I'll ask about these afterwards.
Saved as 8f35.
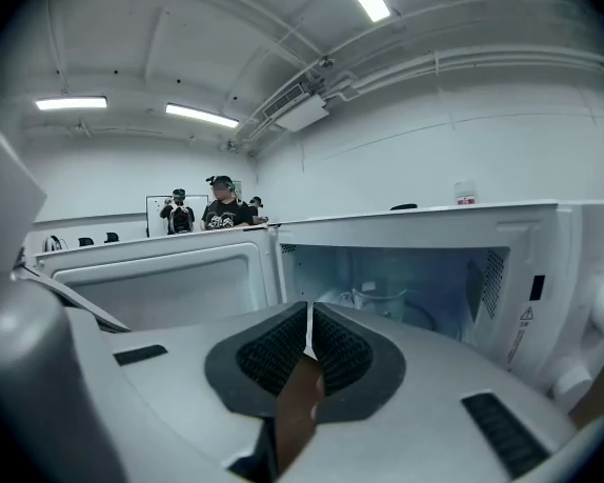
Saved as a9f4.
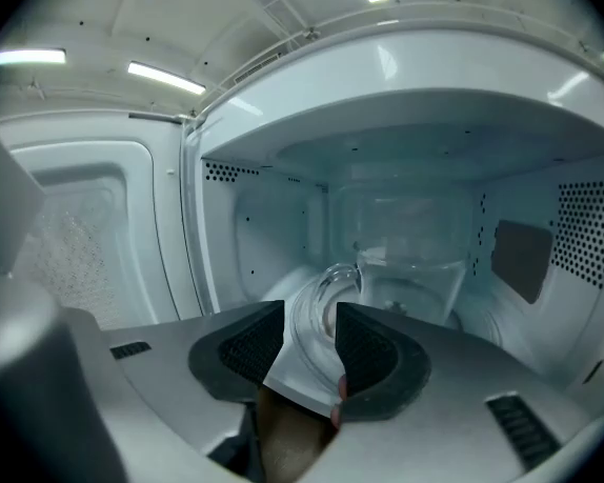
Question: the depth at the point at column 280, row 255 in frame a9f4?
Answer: 0.23m.

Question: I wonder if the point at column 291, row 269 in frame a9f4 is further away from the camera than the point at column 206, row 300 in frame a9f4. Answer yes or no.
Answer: Yes.

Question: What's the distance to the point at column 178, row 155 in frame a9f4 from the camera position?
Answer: 0.09m.

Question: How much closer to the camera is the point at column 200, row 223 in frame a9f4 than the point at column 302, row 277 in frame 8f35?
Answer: 0.20m.

